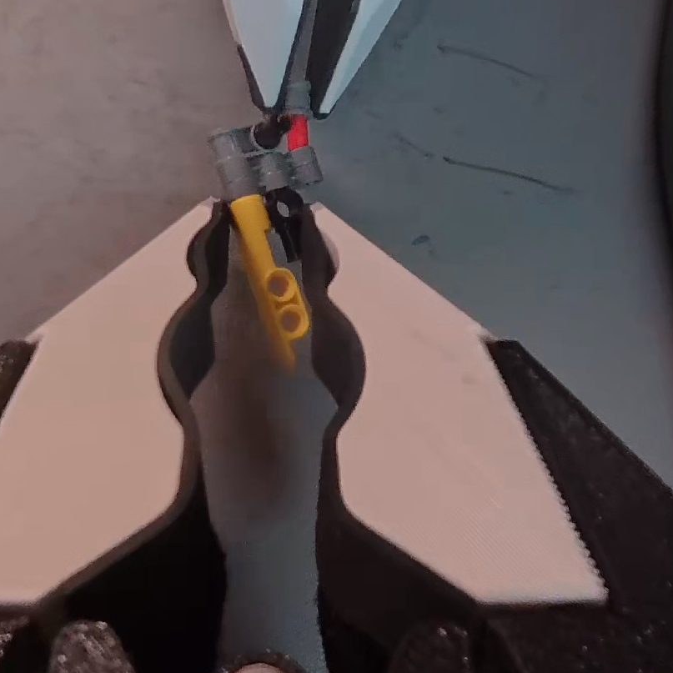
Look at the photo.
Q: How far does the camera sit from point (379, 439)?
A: Approx. 8.3cm
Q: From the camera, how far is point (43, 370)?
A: Approx. 8.8cm
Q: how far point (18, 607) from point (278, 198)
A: Approx. 10.2cm
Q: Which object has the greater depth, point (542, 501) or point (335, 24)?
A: Point (335, 24)
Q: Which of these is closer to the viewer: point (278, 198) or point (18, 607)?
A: Point (18, 607)
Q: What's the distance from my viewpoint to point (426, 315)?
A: Approx. 10.3cm
